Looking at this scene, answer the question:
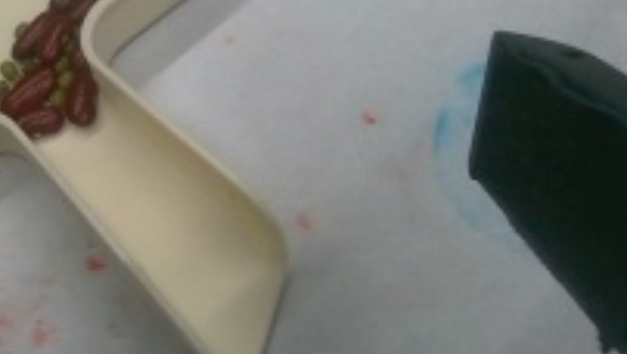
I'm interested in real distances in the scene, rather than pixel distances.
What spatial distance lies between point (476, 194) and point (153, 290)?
7.0 centimetres

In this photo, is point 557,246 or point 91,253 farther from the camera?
point 91,253

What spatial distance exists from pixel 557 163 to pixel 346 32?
89mm

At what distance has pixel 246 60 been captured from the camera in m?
0.17

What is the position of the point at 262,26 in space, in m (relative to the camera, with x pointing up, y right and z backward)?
(0.039, -0.013, -0.172)

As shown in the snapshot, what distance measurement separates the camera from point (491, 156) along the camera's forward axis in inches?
4.07

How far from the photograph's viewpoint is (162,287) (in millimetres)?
141

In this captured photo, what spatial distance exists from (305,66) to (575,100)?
0.09 metres

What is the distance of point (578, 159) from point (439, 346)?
59 mm

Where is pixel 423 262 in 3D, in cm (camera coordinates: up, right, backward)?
(-1.7, 2.1, -14.3)

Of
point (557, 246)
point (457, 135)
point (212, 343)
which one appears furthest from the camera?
point (457, 135)

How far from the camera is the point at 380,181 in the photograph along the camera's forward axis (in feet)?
0.49

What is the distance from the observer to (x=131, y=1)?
0.521 ft

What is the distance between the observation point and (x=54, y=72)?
162mm

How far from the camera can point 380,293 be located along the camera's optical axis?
5.49 inches

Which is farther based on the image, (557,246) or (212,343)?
(212,343)

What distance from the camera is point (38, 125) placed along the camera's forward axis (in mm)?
156

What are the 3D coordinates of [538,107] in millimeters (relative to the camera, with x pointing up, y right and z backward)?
(9, 28, -93)

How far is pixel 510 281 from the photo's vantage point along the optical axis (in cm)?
14.0

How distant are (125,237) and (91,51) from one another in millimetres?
43

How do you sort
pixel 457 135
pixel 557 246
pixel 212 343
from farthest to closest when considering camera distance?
1. pixel 457 135
2. pixel 212 343
3. pixel 557 246

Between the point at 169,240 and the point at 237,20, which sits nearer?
the point at 169,240
